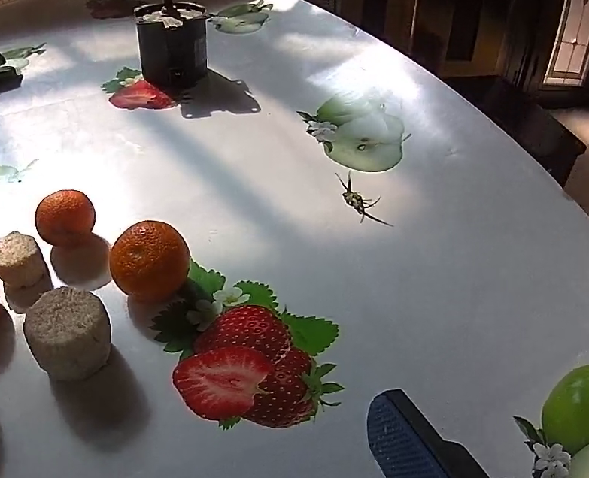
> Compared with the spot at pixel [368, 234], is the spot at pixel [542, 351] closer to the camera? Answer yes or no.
yes
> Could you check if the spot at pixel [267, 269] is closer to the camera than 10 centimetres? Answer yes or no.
no
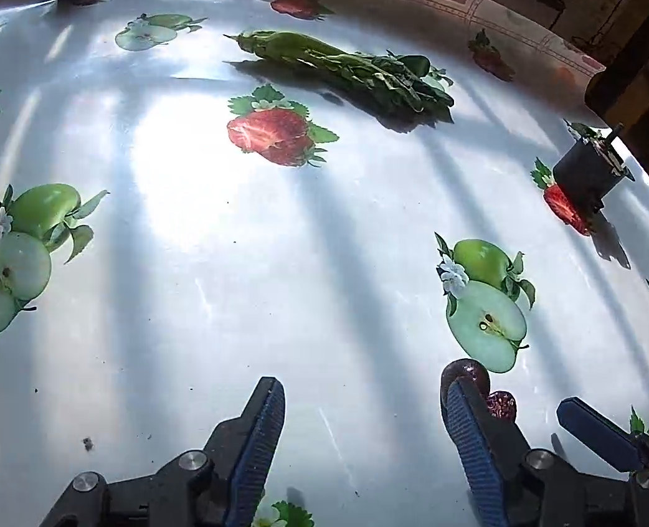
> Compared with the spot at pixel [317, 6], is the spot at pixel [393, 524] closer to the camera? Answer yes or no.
yes
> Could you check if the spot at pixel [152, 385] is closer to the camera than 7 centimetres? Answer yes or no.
no
